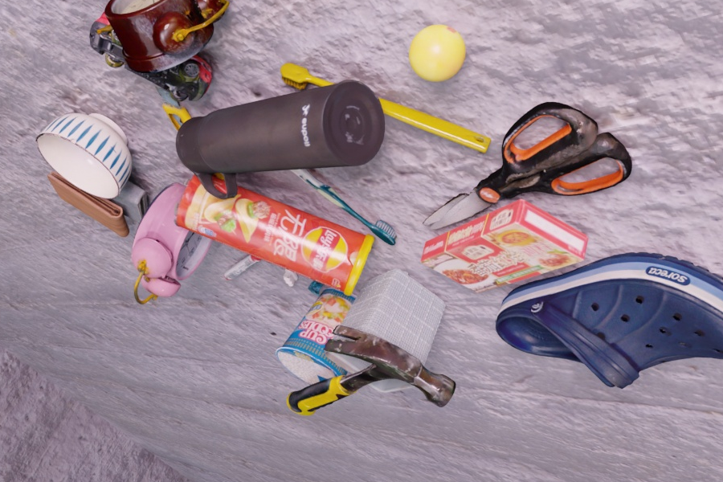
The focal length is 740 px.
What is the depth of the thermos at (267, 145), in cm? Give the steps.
Edge pixels: (181, 162), (383, 112)
True size across the view: about 19.2 cm
Size in the image = sqrt((383 - 181)^2 + (162 - 112)^2) = 208 px
Distance from the camera = focal length * true size / size in the image = 740 * 19.2 / 208 = 68.3 cm
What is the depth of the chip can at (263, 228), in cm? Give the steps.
Edge pixels: (180, 198), (363, 267)
True size across the view: about 21.8 cm
Size in the image = sqrt((363 - 180)^2 + (267 - 198)^2) = 196 px
Distance from the camera = focal length * true size / size in the image = 740 * 21.8 / 196 = 82.3 cm
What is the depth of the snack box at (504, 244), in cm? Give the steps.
Edge pixels: (428, 267), (567, 224)
True size across the view: about 13.6 cm
Size in the image = sqrt((567 - 428)^2 + (267 - 224)^2) = 145 px
Distance from the camera = focal length * true size / size in the image = 740 * 13.6 / 145 = 69.4 cm
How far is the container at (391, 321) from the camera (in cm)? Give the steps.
Edge pixels: (412, 277), (348, 372)
True size across the view: about 13.2 cm
Size in the image = sqrt((412 - 348)^2 + (372 - 277)^2) = 115 px
Distance from the camera = focal length * true size / size in the image = 740 * 13.2 / 115 = 84.9 cm
